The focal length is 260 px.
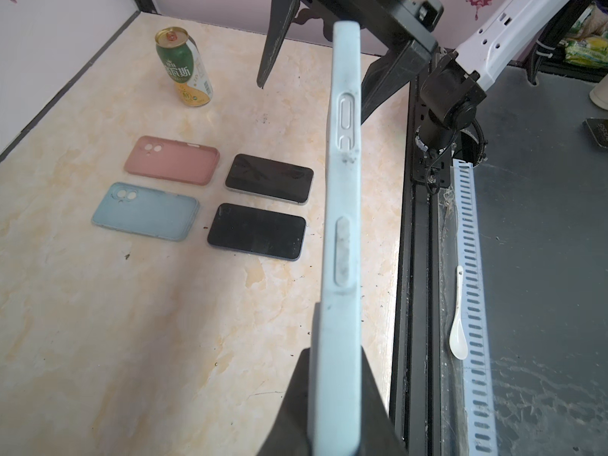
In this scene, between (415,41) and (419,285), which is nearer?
(415,41)

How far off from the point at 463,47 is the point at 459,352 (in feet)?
1.33

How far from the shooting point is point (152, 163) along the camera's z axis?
0.48 meters

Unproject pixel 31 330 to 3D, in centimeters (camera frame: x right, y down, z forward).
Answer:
(-35.5, 12.5, 37.6)

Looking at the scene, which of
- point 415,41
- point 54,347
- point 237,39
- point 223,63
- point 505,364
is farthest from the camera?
point 237,39

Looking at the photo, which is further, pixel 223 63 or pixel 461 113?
pixel 223 63

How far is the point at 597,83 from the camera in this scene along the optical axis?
0.53 meters

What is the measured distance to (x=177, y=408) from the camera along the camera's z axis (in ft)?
1.10

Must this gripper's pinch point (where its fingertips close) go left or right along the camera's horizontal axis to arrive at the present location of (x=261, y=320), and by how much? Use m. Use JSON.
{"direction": "left", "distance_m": 0.067}

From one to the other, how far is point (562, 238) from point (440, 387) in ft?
1.09

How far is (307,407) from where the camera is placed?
6.6 cm

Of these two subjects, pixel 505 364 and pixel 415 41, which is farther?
pixel 505 364

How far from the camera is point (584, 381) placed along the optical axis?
0.32 meters

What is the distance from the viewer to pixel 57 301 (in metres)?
0.39

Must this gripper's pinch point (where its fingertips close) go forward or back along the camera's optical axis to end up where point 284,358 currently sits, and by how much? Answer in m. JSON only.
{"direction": "forward", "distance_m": 0.254}

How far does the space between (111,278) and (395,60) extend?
44.8 cm

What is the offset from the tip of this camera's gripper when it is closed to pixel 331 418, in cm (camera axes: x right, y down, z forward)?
(-0.3, -0.7, -3.8)

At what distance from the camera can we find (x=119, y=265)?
1.340ft

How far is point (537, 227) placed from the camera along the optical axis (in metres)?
0.41

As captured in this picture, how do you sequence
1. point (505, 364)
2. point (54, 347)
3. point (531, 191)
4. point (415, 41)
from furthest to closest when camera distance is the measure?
point (531, 191), point (54, 347), point (505, 364), point (415, 41)

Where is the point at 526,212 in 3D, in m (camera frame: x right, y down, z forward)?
(0.402, -0.027, 0.425)

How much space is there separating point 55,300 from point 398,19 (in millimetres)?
515

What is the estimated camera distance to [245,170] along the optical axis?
46.3cm

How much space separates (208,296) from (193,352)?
0.223ft

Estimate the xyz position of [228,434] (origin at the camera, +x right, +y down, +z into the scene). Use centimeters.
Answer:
(-8.7, 22.8, 32.1)

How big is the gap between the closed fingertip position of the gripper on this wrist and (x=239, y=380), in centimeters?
29.5

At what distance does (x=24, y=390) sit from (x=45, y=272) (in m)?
0.14
